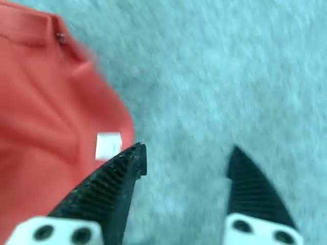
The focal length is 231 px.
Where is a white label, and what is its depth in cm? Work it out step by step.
Position in the image: (108, 145)
Opposite edges: (95, 146), (121, 146)
Size in pixels = 121 - 95 = 26 px
True size ~ 1.7 cm
Depth = focal length * true size / size in pixels = 231 * 1.7 / 26 = 15.1 cm
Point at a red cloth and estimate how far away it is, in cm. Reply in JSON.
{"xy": [46, 107], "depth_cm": 14.8}
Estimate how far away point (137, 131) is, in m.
0.171
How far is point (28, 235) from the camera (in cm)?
7.1
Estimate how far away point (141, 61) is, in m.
0.165
